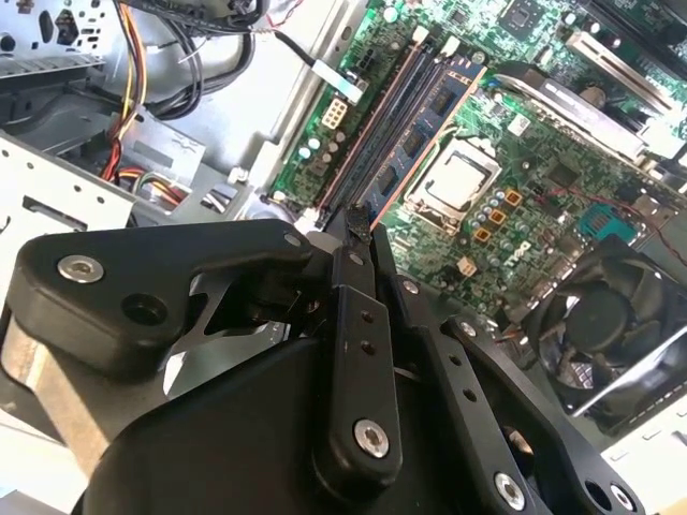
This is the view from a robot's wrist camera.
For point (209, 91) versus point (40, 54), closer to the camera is point (40, 54).
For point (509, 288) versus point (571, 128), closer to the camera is point (571, 128).
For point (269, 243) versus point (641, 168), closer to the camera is point (269, 243).
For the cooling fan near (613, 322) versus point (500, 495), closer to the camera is point (500, 495).
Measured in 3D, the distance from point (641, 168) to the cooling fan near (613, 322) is 92mm.
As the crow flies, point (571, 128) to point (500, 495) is 229mm.
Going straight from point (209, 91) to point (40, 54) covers 101mm.
